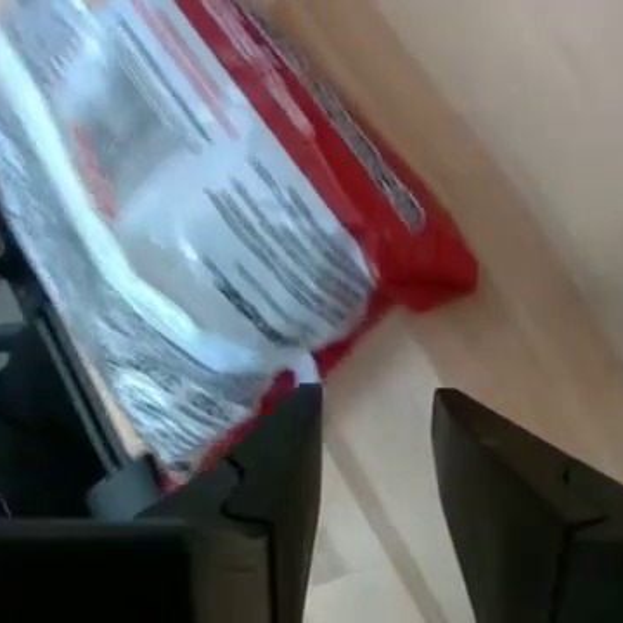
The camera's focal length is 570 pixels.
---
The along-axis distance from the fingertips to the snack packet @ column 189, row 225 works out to 1.9 centimeters.
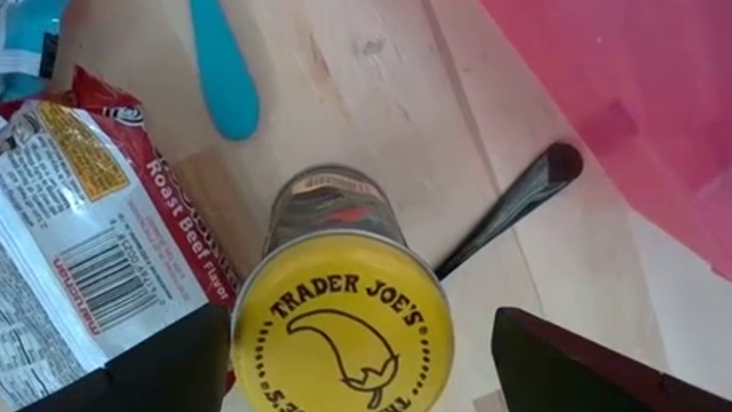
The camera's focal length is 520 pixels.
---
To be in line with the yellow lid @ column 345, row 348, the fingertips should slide 0.5 centimeters left.
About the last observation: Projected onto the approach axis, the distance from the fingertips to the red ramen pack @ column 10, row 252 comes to 6.0 centimeters.
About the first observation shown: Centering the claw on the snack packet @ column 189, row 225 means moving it 3.9 centimeters left and 3.2 centimeters up.
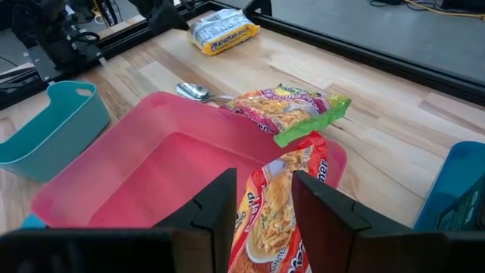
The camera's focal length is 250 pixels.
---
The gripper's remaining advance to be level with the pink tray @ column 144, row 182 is 17.9 centimeters.
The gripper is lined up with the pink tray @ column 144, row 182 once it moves 13.7 centimeters left and 10.9 centimeters down.
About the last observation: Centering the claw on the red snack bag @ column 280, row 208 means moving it 1.6 centimeters right and 5.3 centimeters down.
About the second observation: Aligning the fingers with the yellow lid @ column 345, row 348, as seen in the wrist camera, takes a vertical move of 0.4 centimeters down.
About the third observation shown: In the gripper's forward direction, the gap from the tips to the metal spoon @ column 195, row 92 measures 29.9 centimeters.
